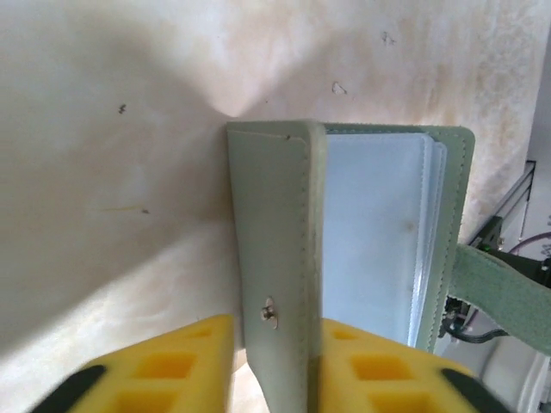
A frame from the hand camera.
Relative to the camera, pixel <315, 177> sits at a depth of 6.8 cm.
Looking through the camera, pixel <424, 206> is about 13.9 cm away.
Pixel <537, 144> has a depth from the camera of 56.5 cm.
